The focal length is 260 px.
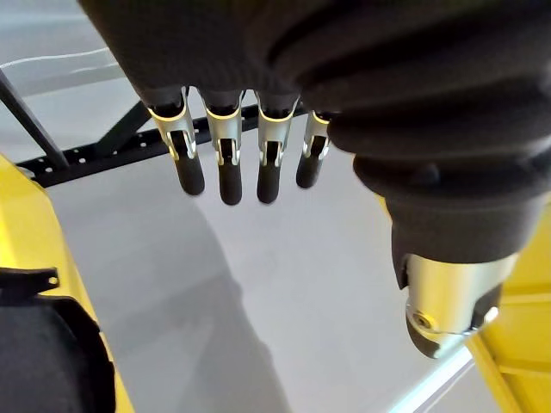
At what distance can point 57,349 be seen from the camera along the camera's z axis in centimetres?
24.1

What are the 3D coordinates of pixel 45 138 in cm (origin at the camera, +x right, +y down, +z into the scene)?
(-36.7, -11.9, 40.4)

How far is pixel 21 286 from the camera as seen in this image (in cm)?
20.6

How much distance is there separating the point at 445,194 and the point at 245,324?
72.4 centimetres

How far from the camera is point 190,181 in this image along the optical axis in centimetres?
16.4

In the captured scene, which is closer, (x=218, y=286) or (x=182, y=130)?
(x=182, y=130)

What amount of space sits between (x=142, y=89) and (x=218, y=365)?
28.49 inches

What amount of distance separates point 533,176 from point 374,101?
5.0 centimetres

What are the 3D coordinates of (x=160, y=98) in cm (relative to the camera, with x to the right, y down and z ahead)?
(-4.2, -4.1, 9.1)

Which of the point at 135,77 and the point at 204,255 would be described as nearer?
the point at 135,77

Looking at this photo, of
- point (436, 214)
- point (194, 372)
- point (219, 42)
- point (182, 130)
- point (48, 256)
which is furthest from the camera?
point (194, 372)

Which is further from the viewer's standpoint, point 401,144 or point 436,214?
point 436,214

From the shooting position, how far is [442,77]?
0.172ft

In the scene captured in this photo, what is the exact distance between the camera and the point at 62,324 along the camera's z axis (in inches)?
10.43

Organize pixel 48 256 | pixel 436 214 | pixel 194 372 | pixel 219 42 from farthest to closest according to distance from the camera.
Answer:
1. pixel 194 372
2. pixel 48 256
3. pixel 436 214
4. pixel 219 42

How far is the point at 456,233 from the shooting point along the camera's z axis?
10.3 cm

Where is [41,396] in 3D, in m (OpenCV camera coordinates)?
(-0.186, 0.140, 0.200)

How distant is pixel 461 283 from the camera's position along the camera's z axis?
0.124 m

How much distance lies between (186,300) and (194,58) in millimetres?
711

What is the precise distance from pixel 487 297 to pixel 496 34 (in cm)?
11.8

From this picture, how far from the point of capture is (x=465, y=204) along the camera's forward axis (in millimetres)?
69

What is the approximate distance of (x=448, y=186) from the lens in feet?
0.232

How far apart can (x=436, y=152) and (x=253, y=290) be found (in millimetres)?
731
